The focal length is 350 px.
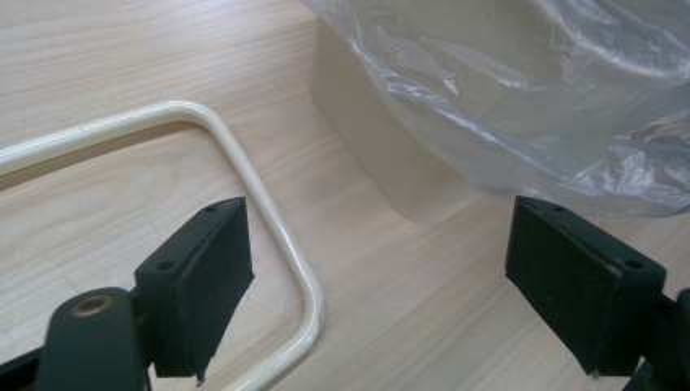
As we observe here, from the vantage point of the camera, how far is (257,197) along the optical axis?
201mm

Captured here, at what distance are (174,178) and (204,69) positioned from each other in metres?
0.082

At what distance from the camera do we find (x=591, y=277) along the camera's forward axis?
0.208 ft

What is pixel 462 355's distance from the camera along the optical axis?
0.646 ft

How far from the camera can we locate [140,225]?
0.606 feet

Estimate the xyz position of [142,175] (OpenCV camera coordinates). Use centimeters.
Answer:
(-11.3, -1.2, 19.6)

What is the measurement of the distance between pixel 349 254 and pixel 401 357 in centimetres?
6.2

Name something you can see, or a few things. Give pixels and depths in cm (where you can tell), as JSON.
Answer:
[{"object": "bag", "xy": [521, 90]}, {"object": "cream bin", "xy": [366, 139], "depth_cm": 21.3}]

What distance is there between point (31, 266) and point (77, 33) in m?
0.149

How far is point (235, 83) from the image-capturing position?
23.5cm

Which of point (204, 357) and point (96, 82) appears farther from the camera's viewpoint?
point (96, 82)

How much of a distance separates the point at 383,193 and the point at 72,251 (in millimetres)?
170

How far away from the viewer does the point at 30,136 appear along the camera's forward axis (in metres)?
0.190

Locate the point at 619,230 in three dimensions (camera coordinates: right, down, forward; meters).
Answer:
(0.206, 0.026, 0.263)

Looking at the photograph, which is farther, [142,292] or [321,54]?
[321,54]

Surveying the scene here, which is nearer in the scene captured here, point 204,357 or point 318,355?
point 204,357

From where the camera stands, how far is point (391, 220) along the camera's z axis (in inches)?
8.69

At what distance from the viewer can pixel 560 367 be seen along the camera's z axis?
20.7cm
